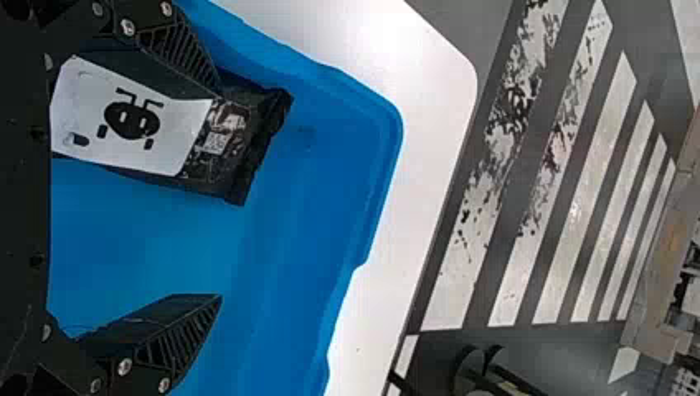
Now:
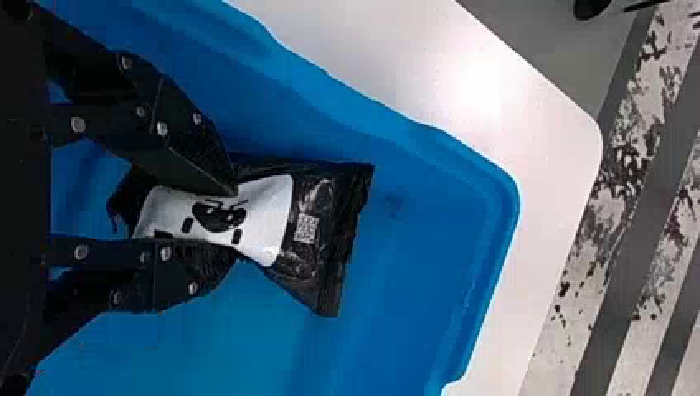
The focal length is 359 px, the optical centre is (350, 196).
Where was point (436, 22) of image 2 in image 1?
out of view
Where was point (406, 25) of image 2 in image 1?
out of view
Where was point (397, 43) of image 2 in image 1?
out of view
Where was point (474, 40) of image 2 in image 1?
out of view
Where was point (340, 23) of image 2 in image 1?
out of view
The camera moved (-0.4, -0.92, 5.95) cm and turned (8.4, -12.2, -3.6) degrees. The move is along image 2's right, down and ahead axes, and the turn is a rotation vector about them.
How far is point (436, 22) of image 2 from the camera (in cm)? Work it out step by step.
Match in image 1: out of view, so can't triangulate
Depth ≈ 63.6 cm
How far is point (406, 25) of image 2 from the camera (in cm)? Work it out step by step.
Match in image 1: out of view, so can't triangulate
Depth ≈ 61.5 cm
